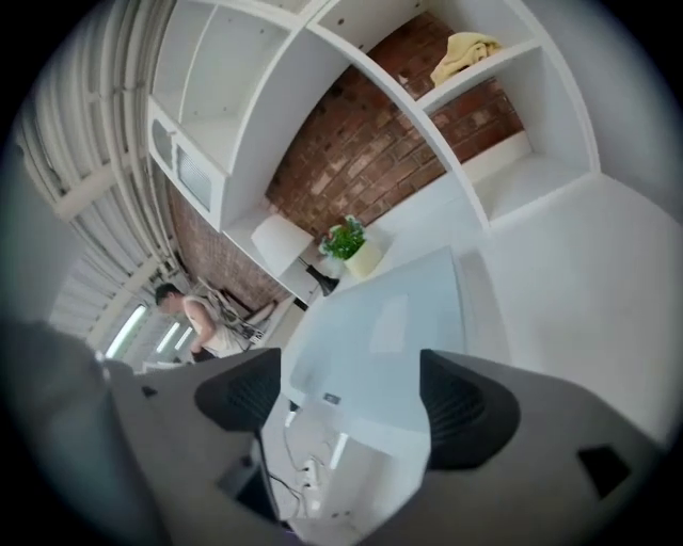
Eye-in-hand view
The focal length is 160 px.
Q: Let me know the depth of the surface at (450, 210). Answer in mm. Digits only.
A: 392
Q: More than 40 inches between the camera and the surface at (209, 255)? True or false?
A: true
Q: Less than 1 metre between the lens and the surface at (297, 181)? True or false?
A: true
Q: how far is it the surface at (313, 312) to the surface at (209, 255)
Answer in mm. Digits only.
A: 1780
